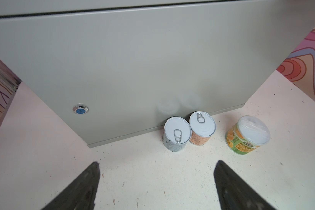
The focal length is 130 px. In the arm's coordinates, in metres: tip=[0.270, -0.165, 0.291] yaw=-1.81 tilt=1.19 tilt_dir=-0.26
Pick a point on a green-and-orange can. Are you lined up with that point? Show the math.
Green-and-orange can: at (247, 136)
Where the gripper would land, going straight down: (148, 203)
Error right in the image ≈ 0.243 m
Error up in the image ≈ 0.117 m
Image right, in the arm's axes = (cos(yaw), sin(yaw)) = (cos(-1.81), sin(-1.81)) = (-0.237, -0.972)
Image up, in the arm's axes = (-sin(yaw), cos(yaw)) = (0.972, -0.237)
Move = error right * image right + error up * image up = 0.243 * (-0.237, -0.972) + 0.117 * (0.972, -0.237) = (0.056, -0.264) m
Target = tip + move = (0.270, -0.165) + (0.056, -0.264) = (0.326, -0.429) m
Length of the move = sqrt(0.056^2 + (-0.264)^2) = 0.270 m
Lined up (within 0.02 m)? 0.270 >= 0.02, so no
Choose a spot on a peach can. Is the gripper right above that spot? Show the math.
Peach can: at (202, 127)
Where the gripper would land, going straight down: (148, 203)
Error right in the image ≈ 0.144 m
Error up in the image ≈ 0.151 m
Image right, in the arm's axes = (cos(yaw), sin(yaw)) = (cos(-1.81), sin(-1.81)) = (-0.237, -0.972)
Image up, in the arm's axes = (-sin(yaw), cos(yaw)) = (0.972, -0.237)
Move = error right * image right + error up * image up = 0.144 * (-0.237, -0.972) + 0.151 * (0.972, -0.237) = (0.113, -0.176) m
Target = tip + move = (0.270, -0.165) + (0.113, -0.176) = (0.383, -0.341) m
Length of the move = sqrt(0.113^2 + (-0.176)^2) = 0.209 m
Lined up (within 0.02 m)? 0.209 >= 0.02, so no
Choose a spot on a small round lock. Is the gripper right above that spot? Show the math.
Small round lock: at (80, 109)
Where the gripper would land, going straight down: (148, 203)
Error right in the image ≈ -0.136 m
Error up in the image ≈ 0.123 m
Image right, in the arm's axes = (cos(yaw), sin(yaw)) = (cos(-1.81), sin(-1.81)) = (-0.237, -0.972)
Image up, in the arm's axes = (-sin(yaw), cos(yaw)) = (0.972, -0.237)
Move = error right * image right + error up * image up = -0.136 * (-0.237, -0.972) + 0.123 * (0.972, -0.237) = (0.152, 0.103) m
Target = tip + move = (0.270, -0.165) + (0.152, 0.103) = (0.422, -0.062) m
Length of the move = sqrt(0.152^2 + 0.103^2) = 0.184 m
Lined up (within 0.02 m)? 0.184 >= 0.02, so no
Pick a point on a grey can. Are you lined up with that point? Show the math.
Grey can: at (177, 135)
Where the gripper would land, going straight down: (148, 203)
Error right in the image ≈ 0.072 m
Error up in the image ≈ 0.130 m
Image right, in the arm's axes = (cos(yaw), sin(yaw)) = (cos(-1.81), sin(-1.81)) = (-0.237, -0.972)
Image up, in the arm's axes = (-sin(yaw), cos(yaw)) = (0.972, -0.237)
Move = error right * image right + error up * image up = 0.072 * (-0.237, -0.972) + 0.130 * (0.972, -0.237) = (0.109, -0.101) m
Target = tip + move = (0.270, -0.165) + (0.109, -0.101) = (0.379, -0.266) m
Length of the move = sqrt(0.109^2 + (-0.101)^2) = 0.149 m
Lined up (within 0.02 m)? 0.149 >= 0.02, so no
